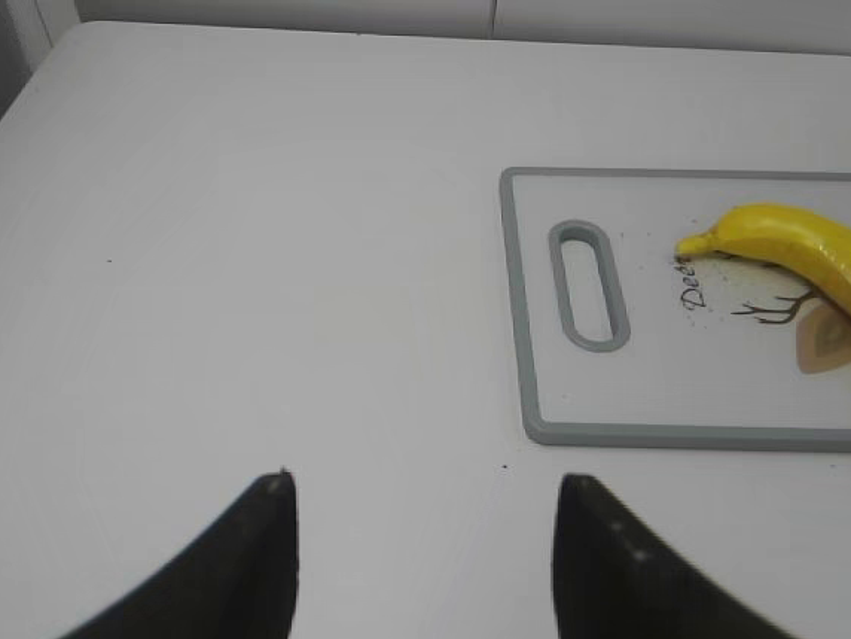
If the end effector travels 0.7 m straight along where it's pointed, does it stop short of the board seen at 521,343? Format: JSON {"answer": false}
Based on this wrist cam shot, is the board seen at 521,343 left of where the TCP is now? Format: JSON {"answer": false}
